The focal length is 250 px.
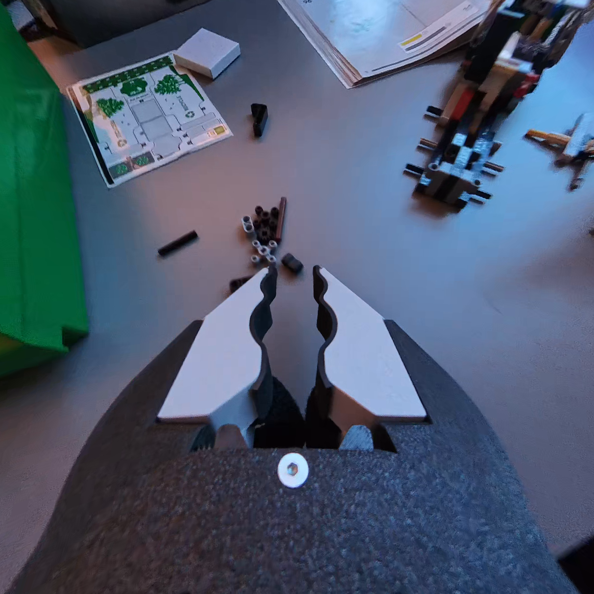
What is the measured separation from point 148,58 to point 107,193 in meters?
0.18

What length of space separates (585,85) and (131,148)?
1.439 ft

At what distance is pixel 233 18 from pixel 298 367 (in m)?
0.39

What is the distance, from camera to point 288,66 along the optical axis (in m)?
0.26

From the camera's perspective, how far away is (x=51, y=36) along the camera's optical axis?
28.1 cm

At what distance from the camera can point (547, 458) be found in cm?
14.5

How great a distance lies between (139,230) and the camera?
19.9cm

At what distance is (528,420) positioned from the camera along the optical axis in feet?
0.50

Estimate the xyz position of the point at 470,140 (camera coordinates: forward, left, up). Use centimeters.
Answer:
(20.1, -14.0, 12.6)

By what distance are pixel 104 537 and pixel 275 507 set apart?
28mm

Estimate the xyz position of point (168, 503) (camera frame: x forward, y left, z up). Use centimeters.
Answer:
(4.5, 2.3, -3.7)

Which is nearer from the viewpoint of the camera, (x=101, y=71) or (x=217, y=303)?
(x=217, y=303)

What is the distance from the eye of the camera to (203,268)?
0.19 m

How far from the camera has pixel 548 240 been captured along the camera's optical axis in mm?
190

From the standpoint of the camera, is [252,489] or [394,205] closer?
[252,489]

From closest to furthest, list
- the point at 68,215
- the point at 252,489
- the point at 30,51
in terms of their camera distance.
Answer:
the point at 252,489 → the point at 68,215 → the point at 30,51

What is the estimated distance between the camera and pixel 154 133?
231mm

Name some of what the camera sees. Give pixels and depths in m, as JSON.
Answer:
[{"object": "green box", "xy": [32, 193], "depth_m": 0.160}, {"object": "instruction booklet", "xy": [385, 35], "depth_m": 0.267}, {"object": "loose black axle", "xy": [177, 243], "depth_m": 0.190}, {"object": "chassis", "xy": [456, 161], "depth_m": 0.187}, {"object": "sticker sheet", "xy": [148, 119], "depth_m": 0.237}, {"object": "small white box", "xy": [207, 53], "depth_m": 0.251}]
